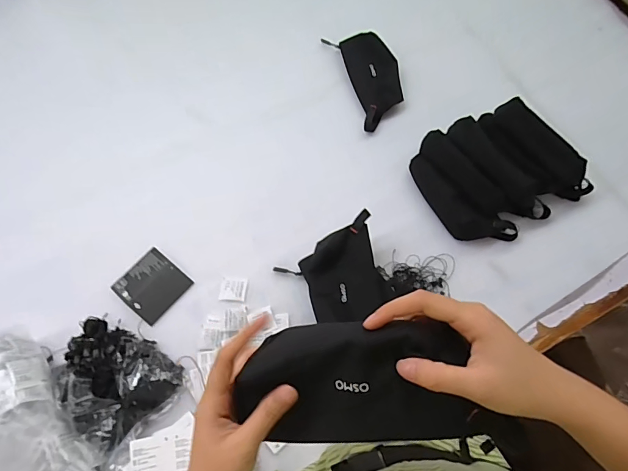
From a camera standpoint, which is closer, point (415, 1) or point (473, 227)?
point (473, 227)

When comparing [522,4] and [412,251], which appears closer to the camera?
[412,251]

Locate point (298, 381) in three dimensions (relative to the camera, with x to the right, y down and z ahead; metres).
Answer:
(-0.011, 0.114, 0.306)

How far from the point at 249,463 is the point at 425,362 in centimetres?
15.3

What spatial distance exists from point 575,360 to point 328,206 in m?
0.58

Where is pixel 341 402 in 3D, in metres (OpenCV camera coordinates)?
(0.021, 0.127, 0.299)

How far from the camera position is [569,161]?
0.61m

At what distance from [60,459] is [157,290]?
0.24 m

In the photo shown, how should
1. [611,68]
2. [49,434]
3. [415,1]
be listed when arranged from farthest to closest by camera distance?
[415,1]
[611,68]
[49,434]

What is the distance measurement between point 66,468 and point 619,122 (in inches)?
41.92

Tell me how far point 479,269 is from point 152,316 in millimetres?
521

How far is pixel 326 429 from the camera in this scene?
0.30m

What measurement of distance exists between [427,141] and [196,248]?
1.435 ft

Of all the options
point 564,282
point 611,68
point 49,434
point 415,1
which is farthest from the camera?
point 415,1

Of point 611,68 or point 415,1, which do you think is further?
point 415,1

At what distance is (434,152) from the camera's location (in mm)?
659

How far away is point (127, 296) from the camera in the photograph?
24.63 inches

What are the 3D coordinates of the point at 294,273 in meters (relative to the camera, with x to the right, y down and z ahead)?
(-0.030, 0.062, 0.638)

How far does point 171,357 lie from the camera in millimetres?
590

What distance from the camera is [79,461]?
19.95 inches

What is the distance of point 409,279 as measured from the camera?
62.1cm

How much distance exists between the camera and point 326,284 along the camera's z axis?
0.58m

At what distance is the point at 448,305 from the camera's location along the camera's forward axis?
27.2 cm
